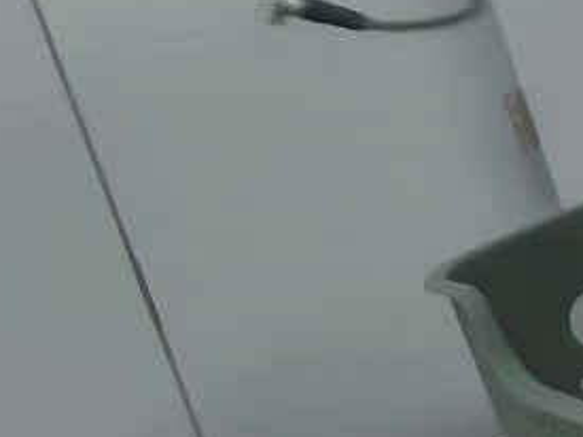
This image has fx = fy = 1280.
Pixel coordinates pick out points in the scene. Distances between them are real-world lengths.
Can you measure the spot at x=189, y=191 to the spot at x=263, y=327?
Answer: 109 mm
Where along the depth axis is the spot at x=244, y=310, counting from the camera?
Answer: 893 mm
I want to know how far the spot at x=164, y=410 is from the spot at x=448, y=238.
Answer: 236 mm
How much distance separates the camera from the spot at x=263, y=327?
Answer: 898 mm
Work out how far the spot at x=183, y=353 is from the spot at x=244, y=310.
Answer: 52 mm
How far off is the spot at x=164, y=410 from whoever took this picture?
Answer: 882 mm
Compute the depth of the spot at x=189, y=191 in camera coordinates.
Answer: 876 mm
